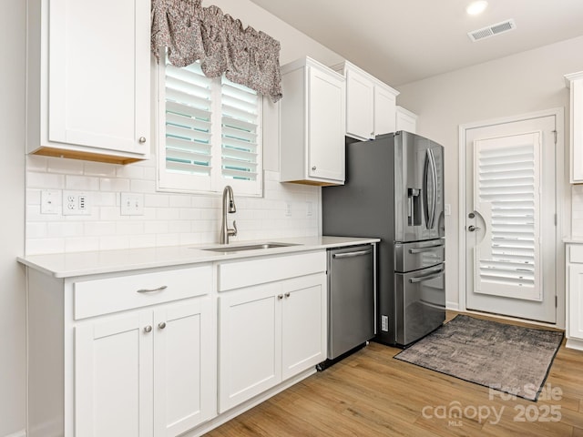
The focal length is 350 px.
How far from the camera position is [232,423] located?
1.86m

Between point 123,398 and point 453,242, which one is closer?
point 123,398

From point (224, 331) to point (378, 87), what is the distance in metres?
2.94

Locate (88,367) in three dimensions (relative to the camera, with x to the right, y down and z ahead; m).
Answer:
(-0.76, 0.56, 1.31)

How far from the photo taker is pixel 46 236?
68.5 inches

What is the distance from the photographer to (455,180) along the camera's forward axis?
417 centimetres

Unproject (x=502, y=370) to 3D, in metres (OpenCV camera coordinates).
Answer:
(1.50, 1.08, 2.49)

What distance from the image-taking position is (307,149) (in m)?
2.84

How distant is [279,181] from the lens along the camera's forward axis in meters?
3.02

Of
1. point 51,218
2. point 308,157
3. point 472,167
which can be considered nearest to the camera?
point 51,218

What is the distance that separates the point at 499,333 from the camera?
10.8 ft

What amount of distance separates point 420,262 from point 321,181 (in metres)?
1.14

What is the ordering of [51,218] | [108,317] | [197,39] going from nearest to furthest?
[108,317], [51,218], [197,39]

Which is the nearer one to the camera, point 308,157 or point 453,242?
point 308,157

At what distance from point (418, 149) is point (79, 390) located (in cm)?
288

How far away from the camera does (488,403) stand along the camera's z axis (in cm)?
205

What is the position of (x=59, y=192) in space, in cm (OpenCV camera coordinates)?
(-118, -13, 178)

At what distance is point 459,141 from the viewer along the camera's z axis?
414 centimetres

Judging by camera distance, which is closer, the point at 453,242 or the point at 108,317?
the point at 108,317

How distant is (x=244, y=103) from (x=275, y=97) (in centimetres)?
30

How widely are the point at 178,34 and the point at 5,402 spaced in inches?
84.8

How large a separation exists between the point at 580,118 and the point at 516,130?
2.37 ft

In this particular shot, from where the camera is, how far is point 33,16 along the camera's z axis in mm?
1621
